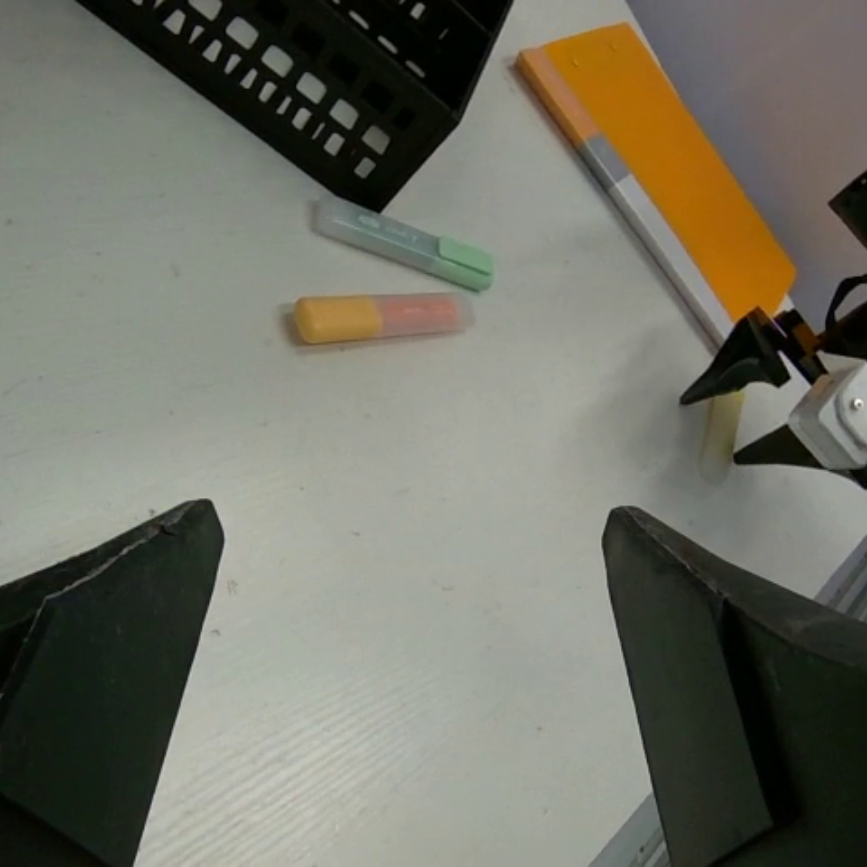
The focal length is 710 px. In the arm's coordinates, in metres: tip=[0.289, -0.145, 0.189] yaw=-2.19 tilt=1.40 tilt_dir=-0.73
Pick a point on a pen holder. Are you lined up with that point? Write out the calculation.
Pen holder: pixel (353, 85)
Going straight down, the gripper lands at: (175, 652)
Error right in the picture: about 0.019 m
Error up in the picture: about 0.266 m
Picture right, in the arm's axes = (cos(yaw), sin(yaw)) = (cos(-2.19), sin(-2.19)) = (-0.580, -0.814)
Picture up, in the arm's axes = (-sin(yaw), cos(yaw)) = (0.814, -0.580)
Move = error right * picture right + error up * picture up = 0.019 * (-0.580, -0.814) + 0.266 * (0.814, -0.580) = (0.206, -0.170) m
New position = tip + move = (0.289, -0.145) + (0.206, -0.170) = (0.495, -0.315) m
Length of the move = sqrt(0.206^2 + (-0.170)^2) = 0.267 m
Lined up (within 0.02 m)? 0.267 >= 0.02, so no
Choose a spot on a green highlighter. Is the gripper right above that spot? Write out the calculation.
Green highlighter: pixel (450, 261)
Going straight down, the gripper lands at: (175, 652)
Error right in the picture: about 0.114 m
Error up in the picture: about 0.237 m
Picture right, in the arm's axes = (cos(yaw), sin(yaw)) = (cos(-2.19), sin(-2.19)) = (-0.580, -0.814)
Picture up, in the arm's axes = (-sin(yaw), cos(yaw)) = (0.814, -0.580)
Move = error right * picture right + error up * picture up = 0.114 * (-0.580, -0.814) + 0.237 * (0.814, -0.580) = (0.127, -0.230) m
New position = tip + move = (0.289, -0.145) + (0.127, -0.230) = (0.416, -0.375) m
Length of the move = sqrt(0.127^2 + (-0.230)^2) = 0.263 m
Lined up (within 0.02 m)? 0.263 >= 0.02, so no
